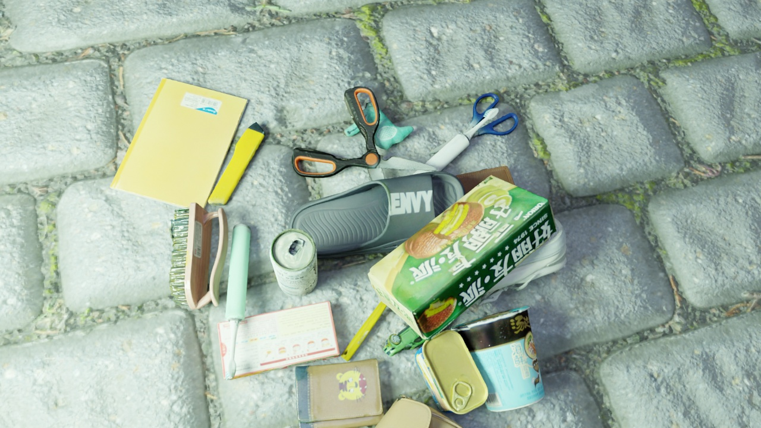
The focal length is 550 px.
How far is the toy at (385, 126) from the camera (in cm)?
88.7
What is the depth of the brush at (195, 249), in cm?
76.2
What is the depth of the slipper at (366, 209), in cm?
78.0
